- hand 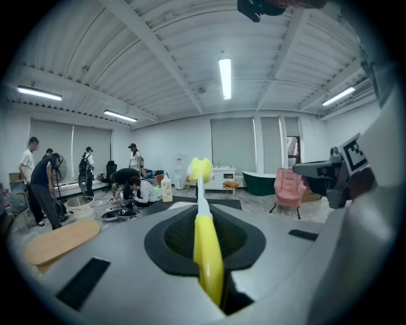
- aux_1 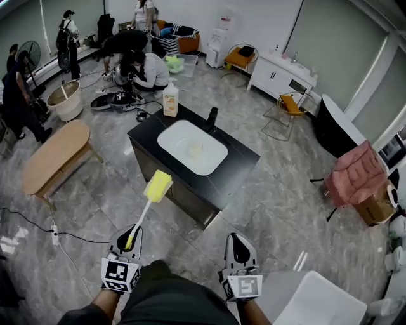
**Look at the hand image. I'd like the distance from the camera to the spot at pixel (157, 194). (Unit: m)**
2.59 metres.

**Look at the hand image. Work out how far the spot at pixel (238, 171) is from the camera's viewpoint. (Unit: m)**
3.24 metres.

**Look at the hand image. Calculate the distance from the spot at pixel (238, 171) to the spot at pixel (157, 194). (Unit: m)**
2.77 metres.

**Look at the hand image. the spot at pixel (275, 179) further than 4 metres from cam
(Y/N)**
N.

